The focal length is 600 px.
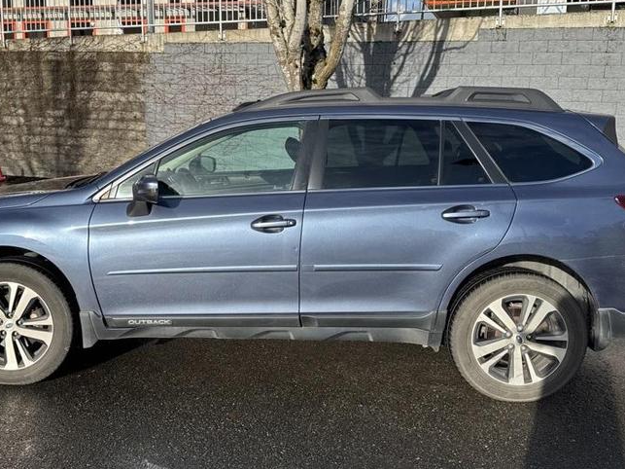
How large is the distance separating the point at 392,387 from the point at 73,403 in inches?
72.6

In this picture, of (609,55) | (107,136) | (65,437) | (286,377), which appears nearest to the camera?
(65,437)

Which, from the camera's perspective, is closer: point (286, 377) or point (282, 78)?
point (286, 377)

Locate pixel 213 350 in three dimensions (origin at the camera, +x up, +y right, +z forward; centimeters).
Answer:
(-79, -68, 412)

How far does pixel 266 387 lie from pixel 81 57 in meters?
9.97

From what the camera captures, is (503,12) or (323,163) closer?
(323,163)

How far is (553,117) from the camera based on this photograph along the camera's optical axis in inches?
143

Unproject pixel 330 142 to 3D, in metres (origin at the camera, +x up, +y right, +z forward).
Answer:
(0.54, 0.11, 3.54)

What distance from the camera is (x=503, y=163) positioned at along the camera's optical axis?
3504mm

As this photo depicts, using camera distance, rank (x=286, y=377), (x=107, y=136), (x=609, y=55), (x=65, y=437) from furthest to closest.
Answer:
(x=107, y=136) > (x=609, y=55) > (x=286, y=377) > (x=65, y=437)

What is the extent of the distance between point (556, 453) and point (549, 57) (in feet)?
25.1

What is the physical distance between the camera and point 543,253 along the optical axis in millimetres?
3389

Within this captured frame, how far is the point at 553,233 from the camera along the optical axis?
3.37 m

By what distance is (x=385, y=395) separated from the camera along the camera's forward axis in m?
3.59

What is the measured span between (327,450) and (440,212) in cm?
138

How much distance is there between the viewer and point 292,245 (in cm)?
336

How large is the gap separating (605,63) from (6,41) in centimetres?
1131

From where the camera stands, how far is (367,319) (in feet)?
11.4

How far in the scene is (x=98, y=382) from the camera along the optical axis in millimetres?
3612

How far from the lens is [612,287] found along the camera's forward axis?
3429mm

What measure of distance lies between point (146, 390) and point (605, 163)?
2922 millimetres

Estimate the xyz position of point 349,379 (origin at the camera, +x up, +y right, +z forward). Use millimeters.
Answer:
(-881, 219, 3760)
